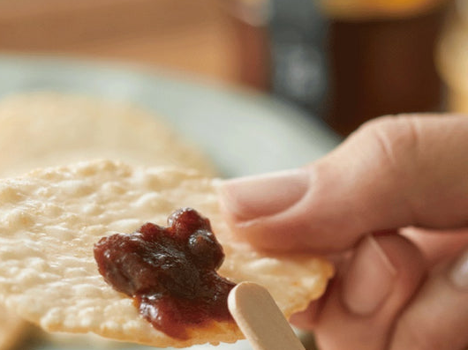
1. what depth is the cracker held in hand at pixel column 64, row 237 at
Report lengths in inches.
9 in
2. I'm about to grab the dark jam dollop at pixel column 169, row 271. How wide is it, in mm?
24 mm
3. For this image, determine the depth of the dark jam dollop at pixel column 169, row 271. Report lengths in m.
0.23 m
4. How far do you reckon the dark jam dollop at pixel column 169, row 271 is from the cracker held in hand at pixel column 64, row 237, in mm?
19 mm
